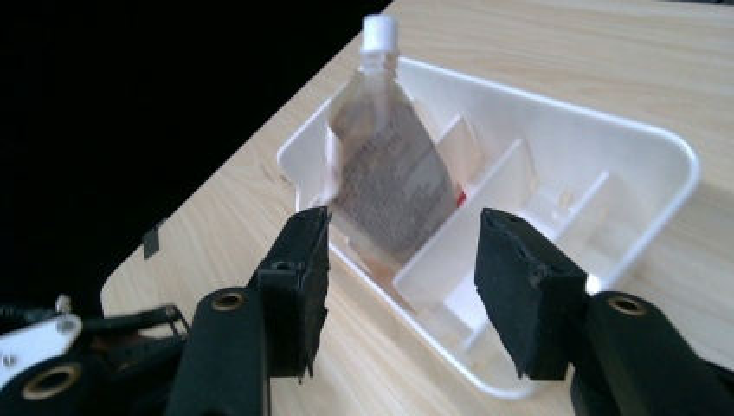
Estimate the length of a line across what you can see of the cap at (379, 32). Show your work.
Physical size ≈ 1.7 cm
Edge pixels: (362, 32), (397, 32)
Size in pixels = 397 - 362 = 35 px
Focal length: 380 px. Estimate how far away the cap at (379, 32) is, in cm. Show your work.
Depth = focal length * physical size / size in pixels = 380 * 1.7 / 35 = 18.5 cm
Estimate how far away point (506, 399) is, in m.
0.223
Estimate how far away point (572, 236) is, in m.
0.209
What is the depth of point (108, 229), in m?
0.536
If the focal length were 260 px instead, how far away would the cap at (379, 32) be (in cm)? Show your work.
Depth = focal length * physical size / size in pixels = 260 * 1.7 / 35 = 12.6 cm
